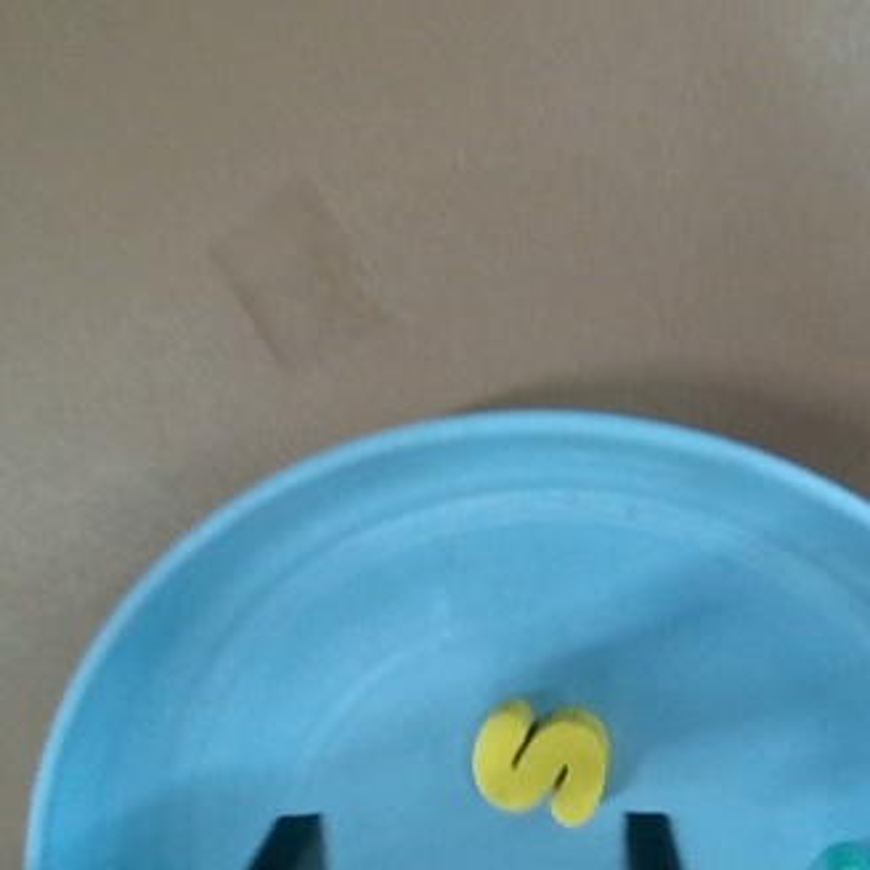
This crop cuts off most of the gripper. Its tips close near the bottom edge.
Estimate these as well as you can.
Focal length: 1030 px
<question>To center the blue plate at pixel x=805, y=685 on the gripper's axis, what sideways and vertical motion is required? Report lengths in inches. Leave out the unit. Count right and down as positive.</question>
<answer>[2.2, -1.0]</answer>
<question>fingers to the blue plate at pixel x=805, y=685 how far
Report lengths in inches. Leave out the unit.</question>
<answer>2.5</answer>
